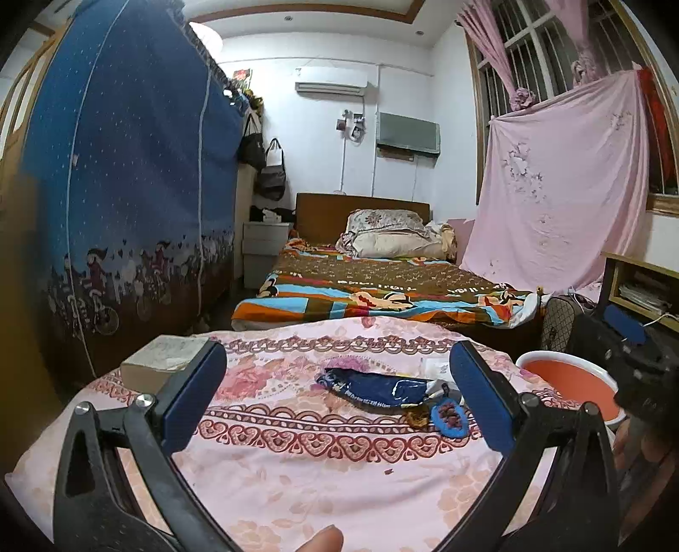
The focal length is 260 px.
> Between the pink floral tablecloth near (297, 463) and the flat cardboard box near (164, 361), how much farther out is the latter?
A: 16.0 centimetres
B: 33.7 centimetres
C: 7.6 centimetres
C
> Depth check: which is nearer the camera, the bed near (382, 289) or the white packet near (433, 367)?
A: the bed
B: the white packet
B
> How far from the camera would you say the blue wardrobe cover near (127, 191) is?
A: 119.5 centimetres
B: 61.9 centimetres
B
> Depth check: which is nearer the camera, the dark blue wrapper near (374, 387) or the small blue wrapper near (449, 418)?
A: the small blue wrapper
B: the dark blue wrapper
A
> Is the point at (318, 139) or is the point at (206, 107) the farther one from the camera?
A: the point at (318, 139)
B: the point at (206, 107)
A
